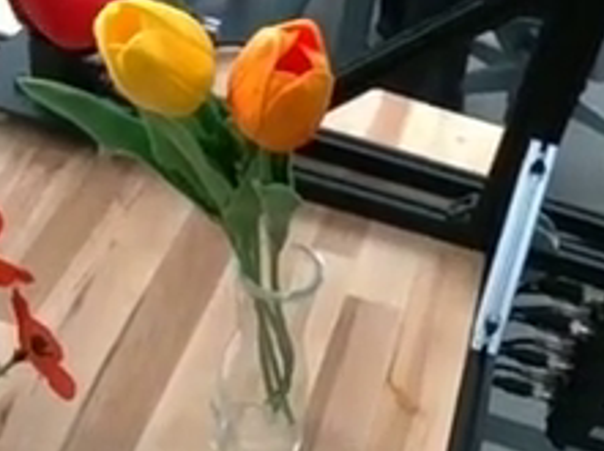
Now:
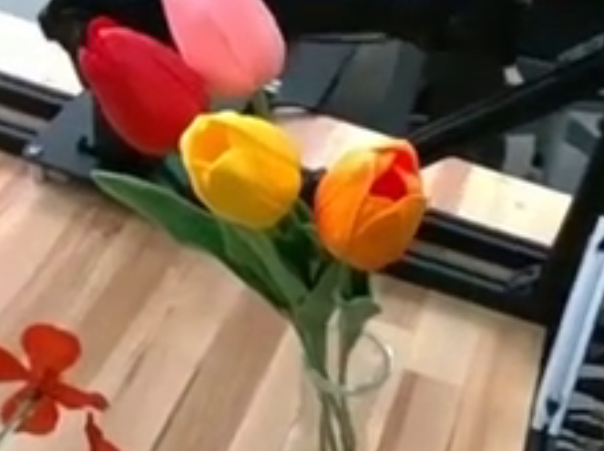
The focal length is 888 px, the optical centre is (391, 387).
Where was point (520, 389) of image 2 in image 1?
[461, 312]
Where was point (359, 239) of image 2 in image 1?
[269, 116]
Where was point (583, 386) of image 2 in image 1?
[524, 315]
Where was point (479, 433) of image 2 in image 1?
[420, 354]
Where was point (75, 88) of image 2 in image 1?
[9, 28]
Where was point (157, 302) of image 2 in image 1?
[100, 234]
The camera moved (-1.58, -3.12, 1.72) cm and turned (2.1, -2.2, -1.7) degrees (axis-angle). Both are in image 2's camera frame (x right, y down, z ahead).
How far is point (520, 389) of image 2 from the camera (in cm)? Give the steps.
Match in image 1: (461, 312)
Lens distortion: small
Without the rotation = (461, 312) rotated by (-2.1, 2.2, 1.7) degrees = (497, 347)
Disparity in y = 347 − 389 = -42 px
Pixels from centre = 347 − 387 = -40 px
Depth = (focal length × move down − pixels from centre × move ahead) ÷ disparity = (888 × (-3.12) − (-40) × 1.72) ÷ (-42) = (-2770.56 − (-68.8)) ÷ (-42) = -2701.76 ÷ (-42) = 64.3 cm
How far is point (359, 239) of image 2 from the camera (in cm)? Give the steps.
Match in image 1: (269, 116)
Lens distortion: small
Without the rotation = (269, 116) rotated by (-2.1, 2.2, 1.7) degrees = (312, 149)
Disparity in y = 149 − 239 = -90 px
Pixels from centre = 149 − 387 = -238 px
Depth = (focal length × move down − pixels from centre × move ahead) ÷ disparity = (888 × (-3.12) − (-238) × 1.72) ÷ (-90) = (-2770.56 − (-409.36)) ÷ (-90) = -2361.2 ÷ (-90) = 26.2 cm
